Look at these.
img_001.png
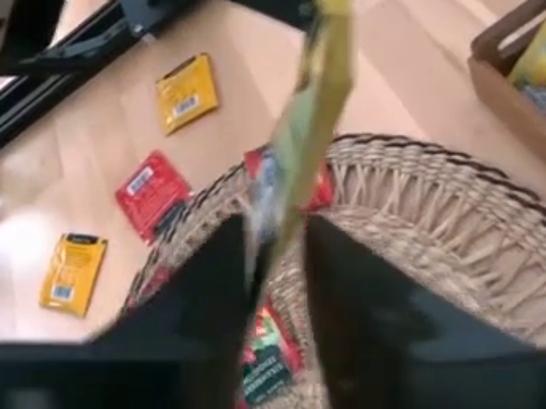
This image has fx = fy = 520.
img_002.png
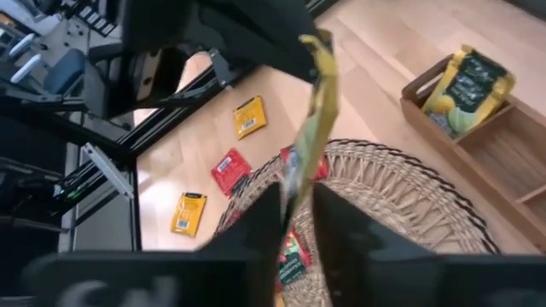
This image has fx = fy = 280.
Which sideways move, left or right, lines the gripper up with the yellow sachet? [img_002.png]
left
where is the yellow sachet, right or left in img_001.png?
left
